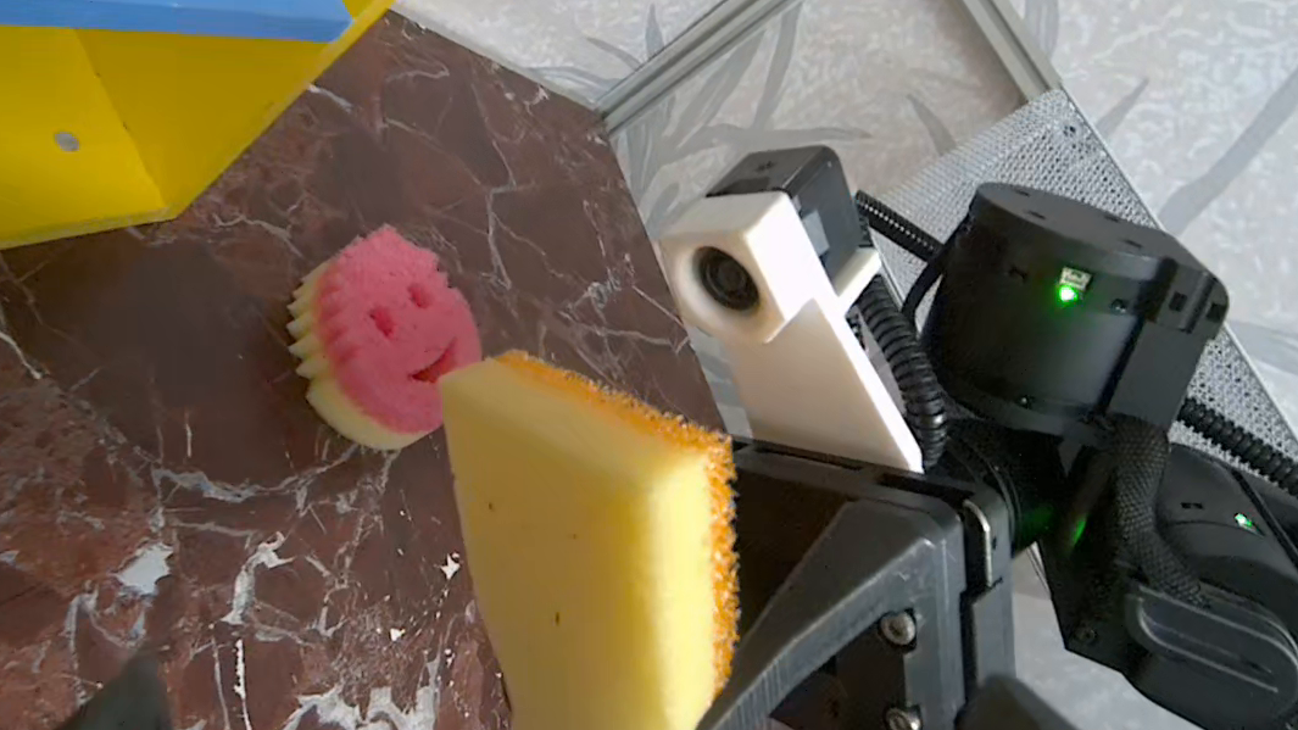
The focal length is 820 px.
**Question:** Tapping the pink sponge near (384,327) on its right side as the camera sees it: will that move the pink sponge near (384,327) away from the pale yellow sponge near (586,479)?
**Answer:** yes

**Question:** Tap the pale yellow sponge near (586,479) on its left side, camera view. Does the pale yellow sponge near (586,479) end up closer or farther, relative to the pink sponge near (384,327)?
**Answer:** farther

